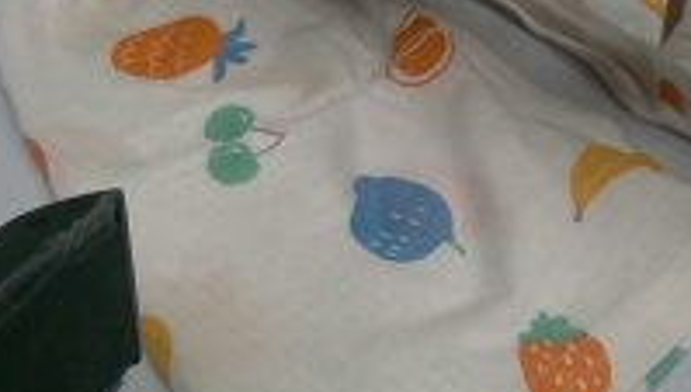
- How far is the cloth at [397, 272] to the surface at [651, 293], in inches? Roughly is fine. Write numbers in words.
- Three inches.
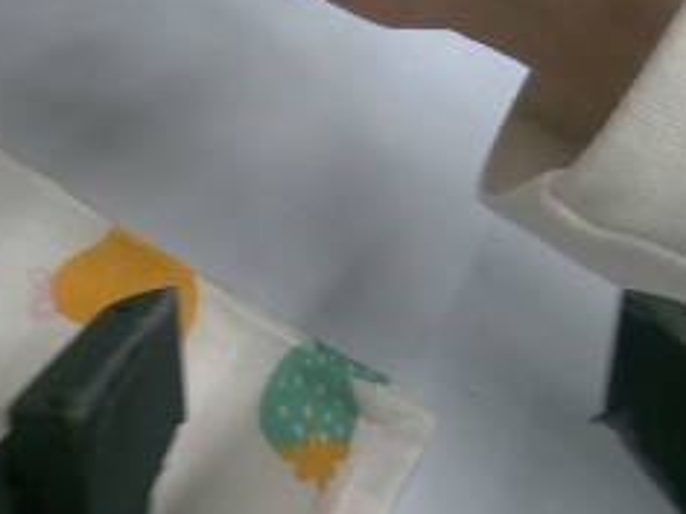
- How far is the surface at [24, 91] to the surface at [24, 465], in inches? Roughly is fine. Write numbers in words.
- Five inches.
